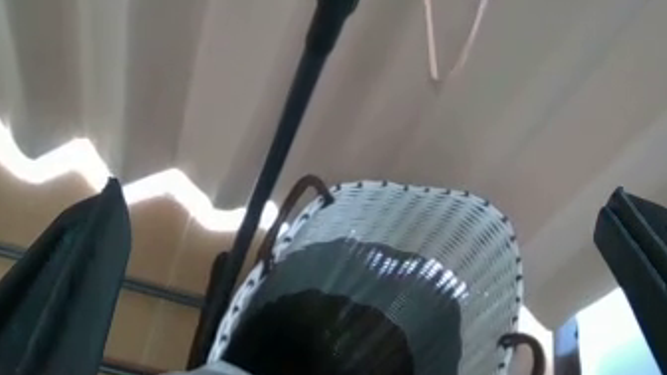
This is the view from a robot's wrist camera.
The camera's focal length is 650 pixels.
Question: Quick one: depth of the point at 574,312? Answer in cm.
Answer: 123.2 cm

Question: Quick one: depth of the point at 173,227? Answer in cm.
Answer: 116.2 cm

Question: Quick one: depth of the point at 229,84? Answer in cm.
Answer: 101.5 cm

